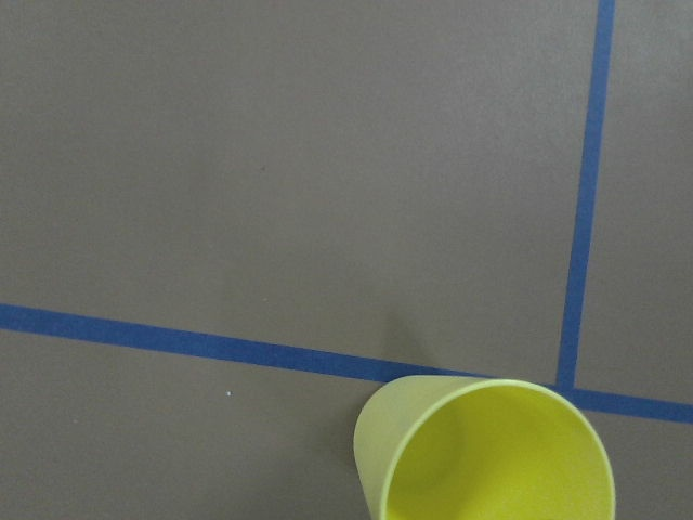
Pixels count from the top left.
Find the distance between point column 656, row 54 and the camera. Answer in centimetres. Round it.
Approx. 28 centimetres.

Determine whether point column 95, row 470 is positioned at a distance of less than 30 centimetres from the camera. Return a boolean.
True

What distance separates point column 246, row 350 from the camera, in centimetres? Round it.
Approx. 22 centimetres.

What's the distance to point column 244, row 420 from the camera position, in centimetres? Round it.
Approx. 22 centimetres.

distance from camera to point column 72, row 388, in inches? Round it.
Approx. 8 inches.

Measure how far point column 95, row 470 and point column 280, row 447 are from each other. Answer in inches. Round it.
Approx. 3 inches.

